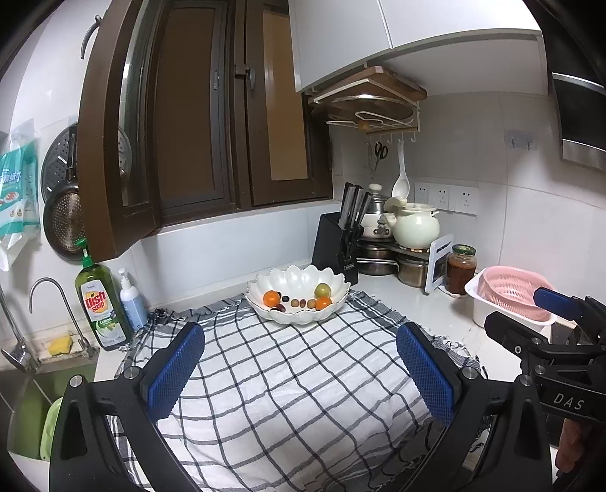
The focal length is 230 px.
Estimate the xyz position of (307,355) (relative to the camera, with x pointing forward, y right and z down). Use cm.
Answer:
(45.6, 1.6, 20.4)

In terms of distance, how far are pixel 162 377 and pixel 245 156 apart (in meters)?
0.76

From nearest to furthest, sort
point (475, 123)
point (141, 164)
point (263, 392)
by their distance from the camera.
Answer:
1. point (263, 392)
2. point (141, 164)
3. point (475, 123)

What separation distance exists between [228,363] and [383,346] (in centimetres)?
33.3

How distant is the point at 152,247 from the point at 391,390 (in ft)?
2.18

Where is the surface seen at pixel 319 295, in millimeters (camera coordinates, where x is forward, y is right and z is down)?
(645, 55, 108)

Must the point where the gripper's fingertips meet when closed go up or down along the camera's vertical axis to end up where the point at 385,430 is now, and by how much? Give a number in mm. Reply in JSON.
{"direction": "down", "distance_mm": 241}

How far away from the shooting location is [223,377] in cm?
39.6

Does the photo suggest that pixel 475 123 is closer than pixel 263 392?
No

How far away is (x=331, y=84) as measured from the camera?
57.0cm

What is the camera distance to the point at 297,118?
0.79 metres

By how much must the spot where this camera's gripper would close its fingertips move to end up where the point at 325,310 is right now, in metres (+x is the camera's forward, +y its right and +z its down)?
(0.389, 0.059, 0.088)

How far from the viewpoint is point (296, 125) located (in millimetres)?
796

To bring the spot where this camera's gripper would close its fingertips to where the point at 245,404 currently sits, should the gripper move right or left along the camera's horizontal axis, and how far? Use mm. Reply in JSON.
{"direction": "left", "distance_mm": 93}

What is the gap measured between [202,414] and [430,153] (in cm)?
97.2

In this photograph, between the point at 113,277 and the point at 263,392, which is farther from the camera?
the point at 113,277

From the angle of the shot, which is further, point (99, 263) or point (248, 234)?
point (248, 234)

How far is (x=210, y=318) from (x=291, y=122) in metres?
0.74

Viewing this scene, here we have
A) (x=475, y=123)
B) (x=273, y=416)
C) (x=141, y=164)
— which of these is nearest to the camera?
(x=273, y=416)

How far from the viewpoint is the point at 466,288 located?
0.46 m

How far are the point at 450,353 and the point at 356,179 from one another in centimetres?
73.5

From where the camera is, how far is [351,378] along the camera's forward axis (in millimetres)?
381

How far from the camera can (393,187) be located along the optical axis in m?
0.73

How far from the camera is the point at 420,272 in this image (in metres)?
0.67

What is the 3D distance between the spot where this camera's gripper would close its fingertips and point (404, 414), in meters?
0.32

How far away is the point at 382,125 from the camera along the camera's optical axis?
2.161ft

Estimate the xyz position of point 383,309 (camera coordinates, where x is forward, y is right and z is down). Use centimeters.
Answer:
(59.1, 22.6, 14.2)
